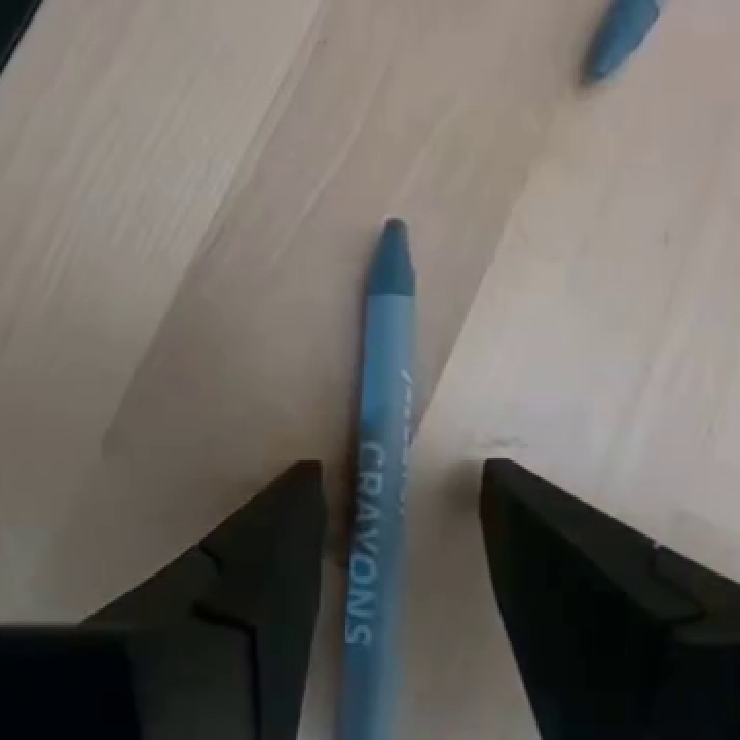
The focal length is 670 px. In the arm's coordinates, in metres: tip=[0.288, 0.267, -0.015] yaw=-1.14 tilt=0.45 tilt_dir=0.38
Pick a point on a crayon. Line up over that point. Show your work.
Crayon: at (379, 445)
Where the gripper would land: (398, 487)
Gap right in the picture ≈ -0.004 m
Gap up in the picture ≈ 0.007 m
Picture right, in the arm's axes = (cos(yaw), sin(yaw)) = (cos(-1.14), sin(-1.14)) = (0.418, -0.909)
Picture up, in the arm's axes = (-sin(yaw), cos(yaw)) = (0.909, 0.418)
Move = gap right * picture right + gap up * picture up = -0.004 * (0.418, -0.909) + 0.007 * (0.909, 0.418) = (0.005, 0.007) m
New position = tip + move = (0.288, 0.267) + (0.005, 0.007) = (0.293, 0.274) m
Distance to move = sqrt(0.005^2 + 0.007^2) = 0.009 m
Lined up already (within 0.02 m)? 0.009 < 0.02, so yes
